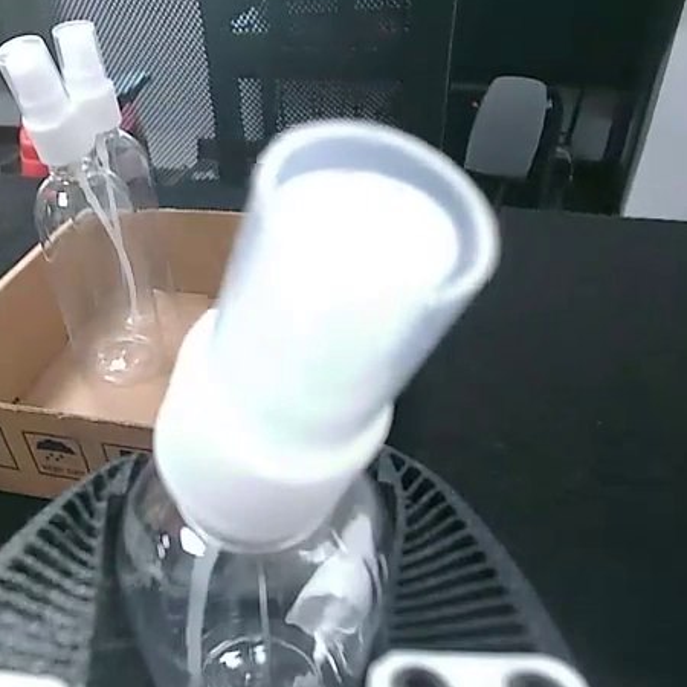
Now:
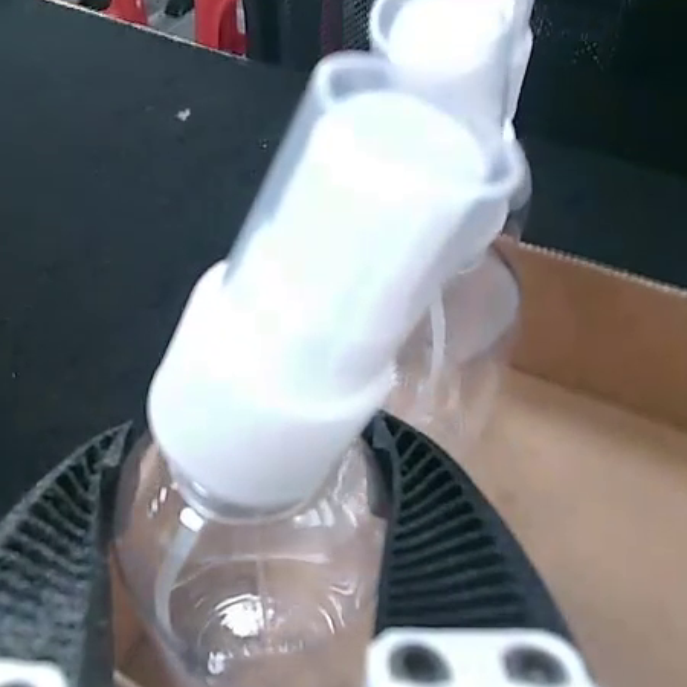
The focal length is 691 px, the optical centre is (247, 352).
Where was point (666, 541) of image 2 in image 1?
hidden
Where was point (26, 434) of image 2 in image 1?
out of view
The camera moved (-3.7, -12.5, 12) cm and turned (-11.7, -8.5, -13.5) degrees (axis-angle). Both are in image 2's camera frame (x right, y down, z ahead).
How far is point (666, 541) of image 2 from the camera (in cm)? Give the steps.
Match in image 1: hidden, so can't triangulate
Estimated depth ≈ 19.2 cm
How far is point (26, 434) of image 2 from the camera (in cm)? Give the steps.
Match in image 1: out of view, so can't triangulate
Estimated depth ≈ 23.0 cm
